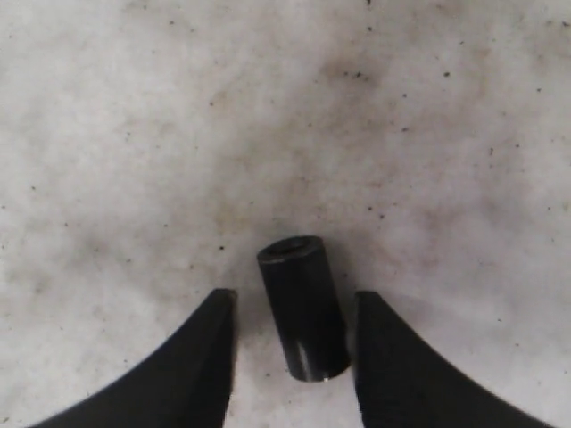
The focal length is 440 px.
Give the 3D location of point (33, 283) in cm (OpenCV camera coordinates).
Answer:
(-7.2, 2.5, 12.7)

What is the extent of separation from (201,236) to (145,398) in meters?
0.059

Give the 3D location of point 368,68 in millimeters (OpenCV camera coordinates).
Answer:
(21, -32, 112)

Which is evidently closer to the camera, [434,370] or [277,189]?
[434,370]

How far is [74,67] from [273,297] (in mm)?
79

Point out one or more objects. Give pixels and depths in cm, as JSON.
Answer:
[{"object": "short black sleeve", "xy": [302, 316], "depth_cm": 11.1}, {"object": "bench", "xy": [134, 134], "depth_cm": 11.8}]

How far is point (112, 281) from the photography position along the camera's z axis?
12.6 cm

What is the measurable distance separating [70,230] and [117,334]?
0.109 ft

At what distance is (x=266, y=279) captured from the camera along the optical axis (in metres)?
0.114

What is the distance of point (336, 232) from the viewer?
0.396 ft

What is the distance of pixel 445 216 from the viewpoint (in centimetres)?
11.8

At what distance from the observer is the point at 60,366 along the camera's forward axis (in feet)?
0.434

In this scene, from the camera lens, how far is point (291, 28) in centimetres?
11.0

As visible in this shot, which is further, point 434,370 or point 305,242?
point 305,242

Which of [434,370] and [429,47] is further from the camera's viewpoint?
[429,47]

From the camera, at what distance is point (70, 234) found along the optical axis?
12.4cm

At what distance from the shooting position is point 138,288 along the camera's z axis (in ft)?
0.415
